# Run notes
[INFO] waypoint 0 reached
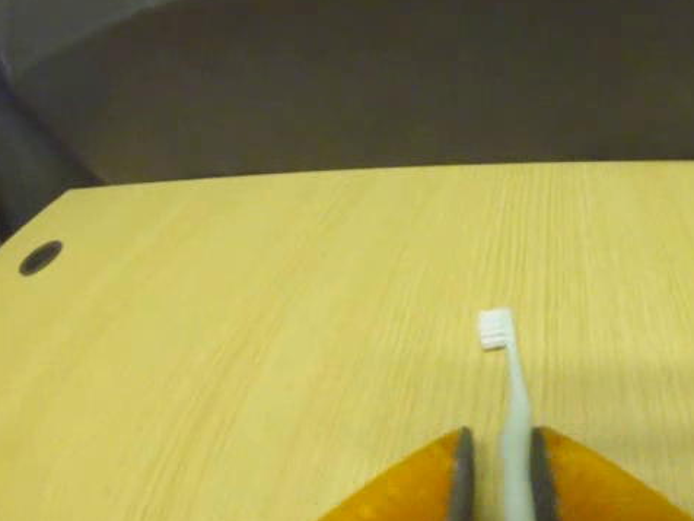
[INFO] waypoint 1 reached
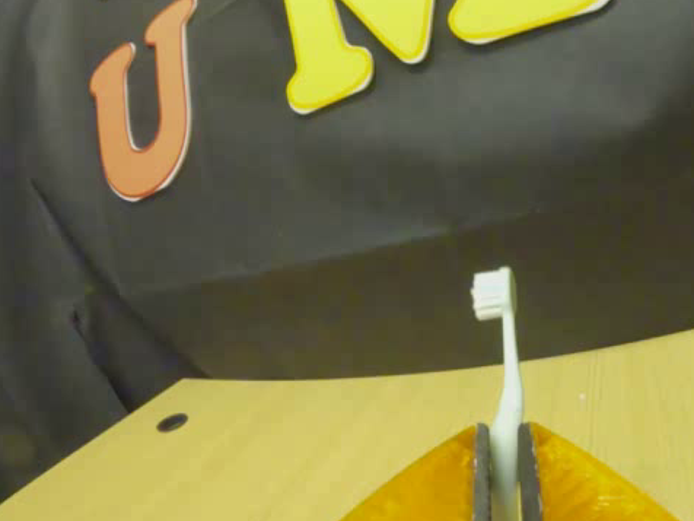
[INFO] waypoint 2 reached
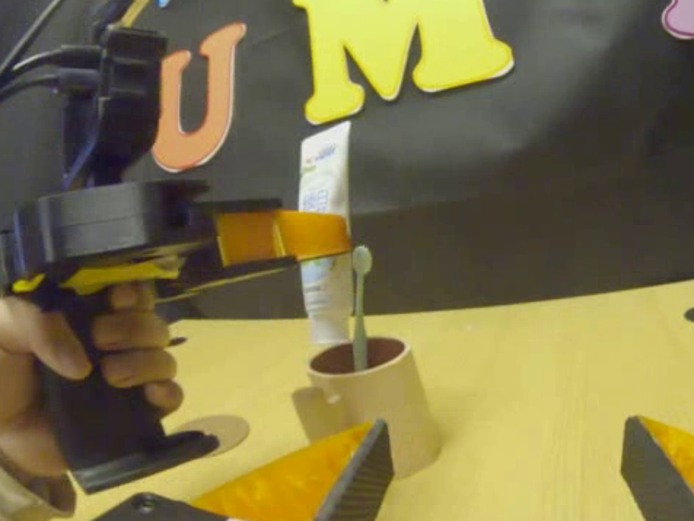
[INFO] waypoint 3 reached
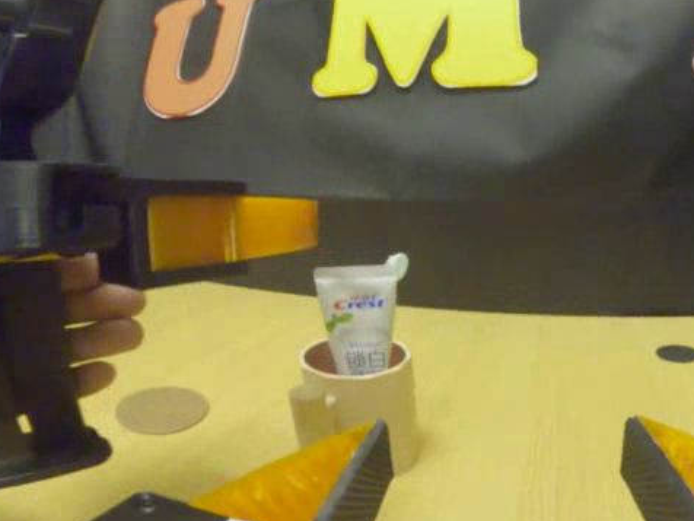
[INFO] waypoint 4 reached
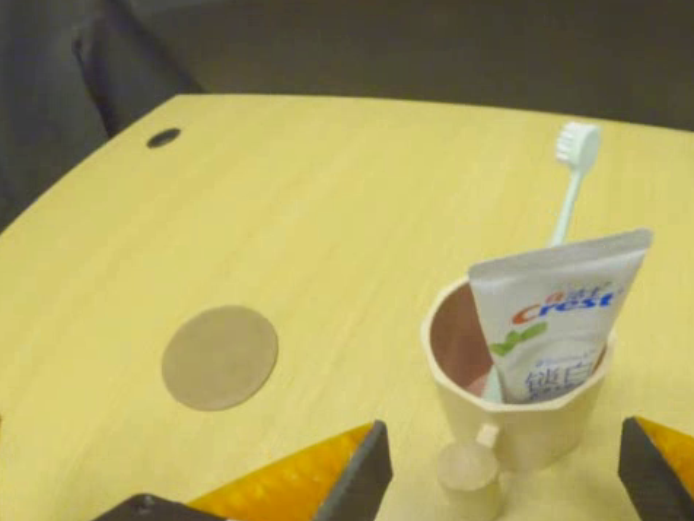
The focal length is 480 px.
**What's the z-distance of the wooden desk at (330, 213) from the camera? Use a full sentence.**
As far as I can tell, the wooden desk at (330, 213) is 0.443 m from the camera.

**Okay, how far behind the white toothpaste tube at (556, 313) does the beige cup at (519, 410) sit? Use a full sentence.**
Behind the white toothpaste tube at (556, 313), at a greater camera distance, sits the beige cup at (519, 410), by 0.026 m.

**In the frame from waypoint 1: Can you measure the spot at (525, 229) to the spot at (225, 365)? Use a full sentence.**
The distance separating the spot at (525, 229) and the spot at (225, 365) is roughly 0.547 m.

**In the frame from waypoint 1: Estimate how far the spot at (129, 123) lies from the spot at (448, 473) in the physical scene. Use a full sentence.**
Measured in 3D, the distance from the spot at (448, 473) to the spot at (129, 123) is 0.772 m.

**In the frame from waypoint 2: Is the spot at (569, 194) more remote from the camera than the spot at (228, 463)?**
Yes

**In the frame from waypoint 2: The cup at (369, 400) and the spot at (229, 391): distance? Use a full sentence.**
The distance from the cup at (369, 400) to the spot at (229, 391) is 0.322 m.

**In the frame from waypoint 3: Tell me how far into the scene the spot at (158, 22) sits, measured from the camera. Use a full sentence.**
From where the picture was taken, the spot at (158, 22) is about 0.897 m away.

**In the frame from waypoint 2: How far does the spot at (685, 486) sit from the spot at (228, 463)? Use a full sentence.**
A string stretched from the spot at (228, 463) to the spot at (685, 486) would measure 0.382 m.

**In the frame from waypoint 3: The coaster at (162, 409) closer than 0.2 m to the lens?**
No

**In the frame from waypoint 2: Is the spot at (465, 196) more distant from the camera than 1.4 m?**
No

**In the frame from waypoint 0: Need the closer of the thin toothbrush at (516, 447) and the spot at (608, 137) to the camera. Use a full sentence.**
Between the thin toothbrush at (516, 447) and the spot at (608, 137), the one more in the foreground is the thin toothbrush at (516, 447).

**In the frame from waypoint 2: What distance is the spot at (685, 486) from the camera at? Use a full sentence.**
The image puts the spot at (685, 486) at a depth of 0.078 m.

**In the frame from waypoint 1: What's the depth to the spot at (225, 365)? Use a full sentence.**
The z-distance from the camera to the spot at (225, 365) is 0.737 m.

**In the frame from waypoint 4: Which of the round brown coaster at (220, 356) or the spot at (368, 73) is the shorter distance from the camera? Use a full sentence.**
Of the round brown coaster at (220, 356) and the spot at (368, 73), the one in front from the camera's view is the round brown coaster at (220, 356).

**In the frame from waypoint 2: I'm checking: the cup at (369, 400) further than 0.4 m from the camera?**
No

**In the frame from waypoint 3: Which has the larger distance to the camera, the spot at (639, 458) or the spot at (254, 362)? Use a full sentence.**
Measured from the camera, the farther of the spot at (639, 458) and the spot at (254, 362) is the spot at (254, 362).

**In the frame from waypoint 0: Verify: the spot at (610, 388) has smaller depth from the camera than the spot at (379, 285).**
Yes

